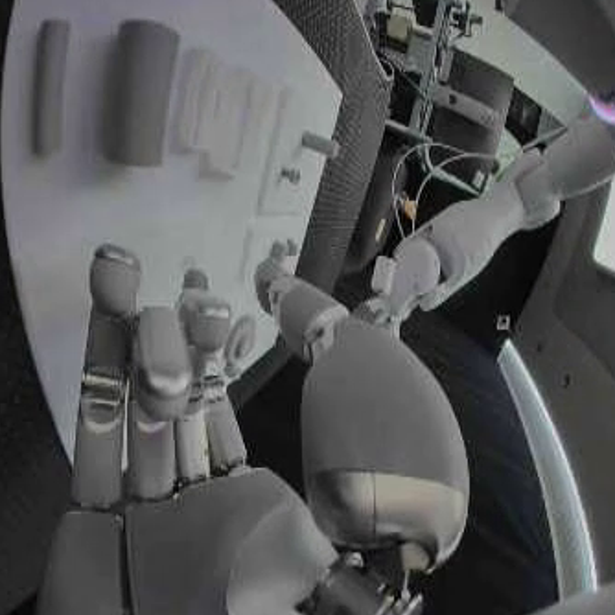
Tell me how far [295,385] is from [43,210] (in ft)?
1.942

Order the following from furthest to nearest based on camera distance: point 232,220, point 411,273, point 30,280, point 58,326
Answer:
point 411,273, point 232,220, point 58,326, point 30,280

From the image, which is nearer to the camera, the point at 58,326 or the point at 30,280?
the point at 30,280

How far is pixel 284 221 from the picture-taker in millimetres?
328

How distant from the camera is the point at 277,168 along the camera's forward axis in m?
0.260

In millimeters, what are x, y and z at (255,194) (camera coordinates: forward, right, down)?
(246, -52, -96)

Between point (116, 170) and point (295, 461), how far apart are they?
50.9 cm

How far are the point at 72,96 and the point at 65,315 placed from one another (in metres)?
0.106

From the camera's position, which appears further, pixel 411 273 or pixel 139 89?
pixel 411 273

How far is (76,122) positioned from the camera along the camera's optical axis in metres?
0.076

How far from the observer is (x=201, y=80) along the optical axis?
0.135 meters

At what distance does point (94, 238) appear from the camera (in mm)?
110

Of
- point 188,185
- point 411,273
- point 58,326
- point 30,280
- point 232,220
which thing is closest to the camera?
point 30,280

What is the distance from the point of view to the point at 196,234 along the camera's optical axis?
192mm

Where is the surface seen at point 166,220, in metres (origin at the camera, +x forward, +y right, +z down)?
(0.158, -0.101, -0.054)

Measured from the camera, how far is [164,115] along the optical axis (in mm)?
97

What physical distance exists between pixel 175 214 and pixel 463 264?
0.421m

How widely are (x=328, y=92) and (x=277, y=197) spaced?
0.495ft

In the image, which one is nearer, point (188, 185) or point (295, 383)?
point (188, 185)

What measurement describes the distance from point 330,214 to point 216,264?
1.079 ft

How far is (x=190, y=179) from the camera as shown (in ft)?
0.539

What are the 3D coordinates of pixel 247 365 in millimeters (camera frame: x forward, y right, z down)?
(412, -102, 80)

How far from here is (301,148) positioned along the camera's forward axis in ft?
0.946
